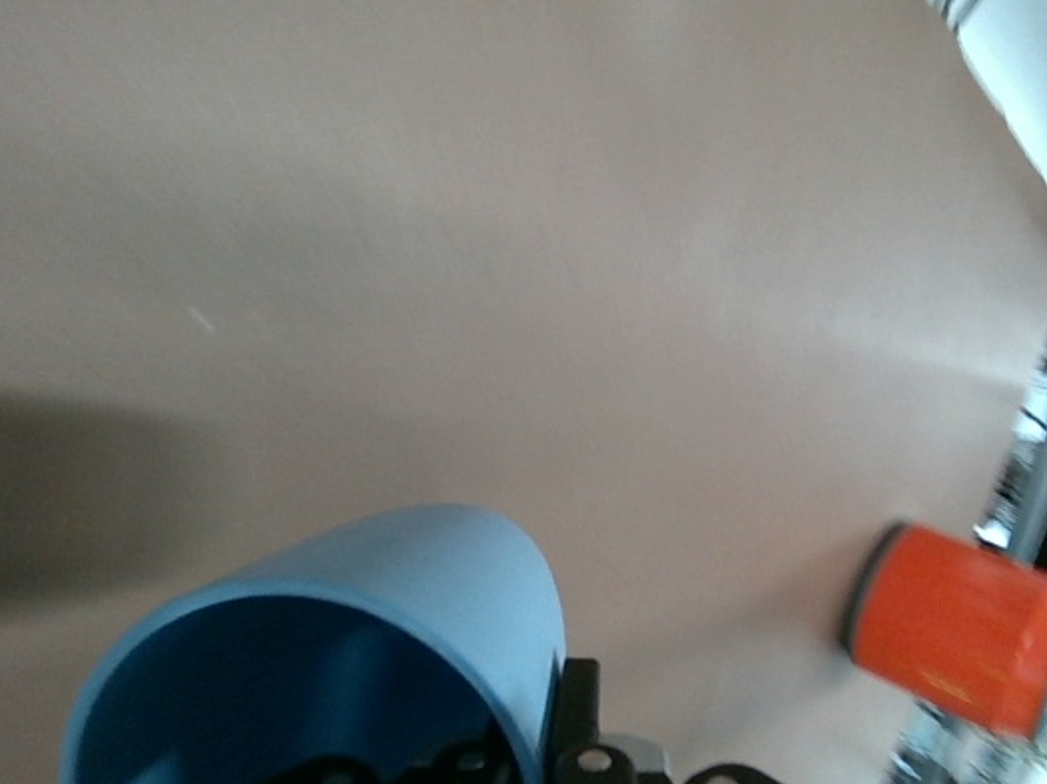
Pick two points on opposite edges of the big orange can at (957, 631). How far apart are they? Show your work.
Physical size ≈ 16.8 cm
Endpoints: (929, 701), (990, 551)
Apparent size = √((990 − 929)² + (701 − 551)²) = 162 px
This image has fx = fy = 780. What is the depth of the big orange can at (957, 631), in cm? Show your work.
Distance from the camera = focal length × physical size / apparent size = 780 × 16.8 / 162 = 80.9 cm
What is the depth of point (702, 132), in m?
0.403
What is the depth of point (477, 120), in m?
0.298
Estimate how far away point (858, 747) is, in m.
1.076
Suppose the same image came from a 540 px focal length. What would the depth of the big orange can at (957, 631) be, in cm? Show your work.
Distance from the camera = focal length × physical size / apparent size = 540 × 16.8 / 162 = 56.0 cm
